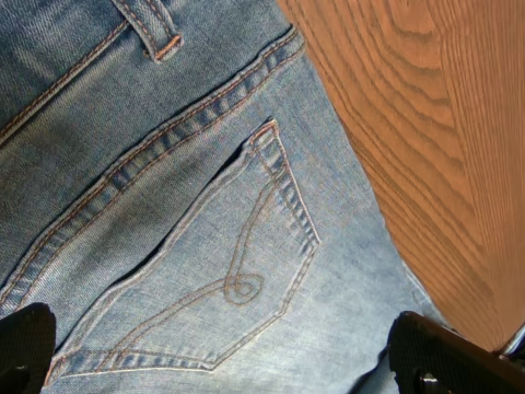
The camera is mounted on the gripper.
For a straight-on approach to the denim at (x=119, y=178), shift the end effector 4.6 centimeters to the left and 1.0 centimeters up.
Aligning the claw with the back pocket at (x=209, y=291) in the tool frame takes 0.8 centimeters to the left and 6.9 centimeters down.
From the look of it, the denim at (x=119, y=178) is 15.9 centimeters from the camera.
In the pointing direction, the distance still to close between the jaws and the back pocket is 9.3 centimeters.
